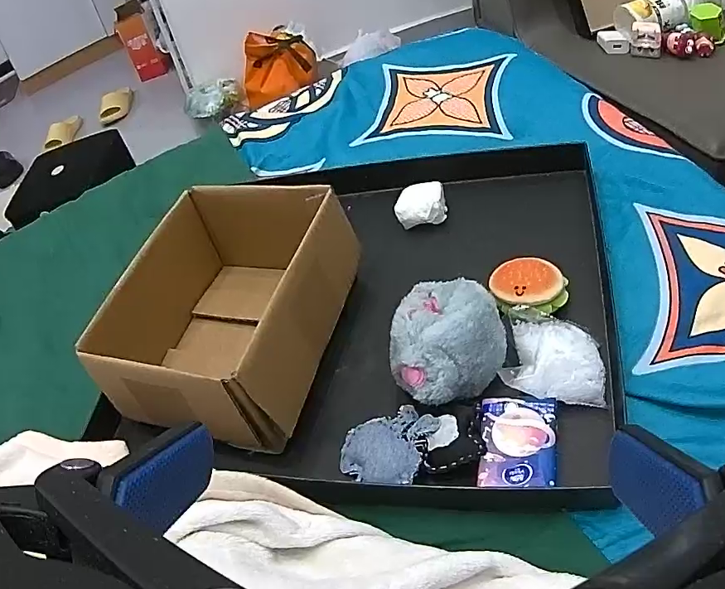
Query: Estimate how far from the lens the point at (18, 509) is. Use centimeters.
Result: approximately 8.0 centimeters
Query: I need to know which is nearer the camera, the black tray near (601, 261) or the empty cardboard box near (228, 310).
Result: the black tray
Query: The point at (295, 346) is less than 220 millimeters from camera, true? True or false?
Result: false
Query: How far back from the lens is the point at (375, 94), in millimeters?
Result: approximately 748 millimeters
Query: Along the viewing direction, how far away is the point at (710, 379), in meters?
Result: approximately 0.382 meters
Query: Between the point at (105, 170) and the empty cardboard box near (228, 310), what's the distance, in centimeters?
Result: approximately 95.0 centimeters
